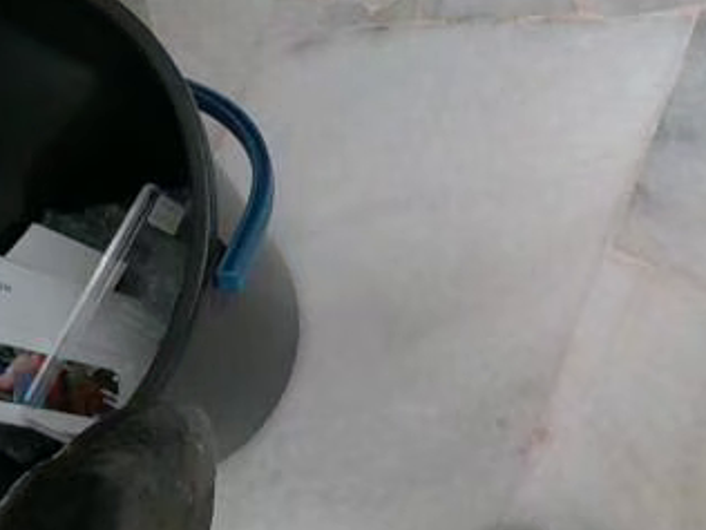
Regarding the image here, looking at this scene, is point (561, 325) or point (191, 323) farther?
point (561, 325)

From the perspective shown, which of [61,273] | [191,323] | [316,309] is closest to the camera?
[191,323]

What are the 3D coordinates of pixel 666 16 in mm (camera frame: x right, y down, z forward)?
(226, -177, 663)

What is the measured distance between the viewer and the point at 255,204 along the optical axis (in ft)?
1.492

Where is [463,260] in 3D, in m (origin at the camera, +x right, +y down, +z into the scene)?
(0.080, -0.003, 0.656)

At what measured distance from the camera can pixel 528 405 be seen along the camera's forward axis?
2.054 ft

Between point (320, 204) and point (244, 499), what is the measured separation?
22.7cm

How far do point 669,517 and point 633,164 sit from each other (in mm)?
249

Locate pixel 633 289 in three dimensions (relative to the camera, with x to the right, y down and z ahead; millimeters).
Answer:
(197, 17, 629)

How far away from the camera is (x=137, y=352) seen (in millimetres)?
599

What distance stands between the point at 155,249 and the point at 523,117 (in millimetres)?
280

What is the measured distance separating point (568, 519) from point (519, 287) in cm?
16.7

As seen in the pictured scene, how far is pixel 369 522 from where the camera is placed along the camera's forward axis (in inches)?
24.97

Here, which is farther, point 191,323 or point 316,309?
point 316,309

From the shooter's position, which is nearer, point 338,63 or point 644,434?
point 644,434

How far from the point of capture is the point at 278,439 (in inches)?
25.96

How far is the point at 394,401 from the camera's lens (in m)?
0.646

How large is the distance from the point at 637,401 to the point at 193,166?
0.356 meters

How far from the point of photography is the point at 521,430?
623mm

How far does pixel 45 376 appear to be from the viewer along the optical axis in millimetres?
555

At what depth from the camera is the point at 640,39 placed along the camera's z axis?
2.180ft

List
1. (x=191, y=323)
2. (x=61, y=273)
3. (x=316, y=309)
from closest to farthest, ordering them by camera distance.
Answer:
(x=191, y=323), (x=61, y=273), (x=316, y=309)

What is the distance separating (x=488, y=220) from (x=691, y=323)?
0.160 metres
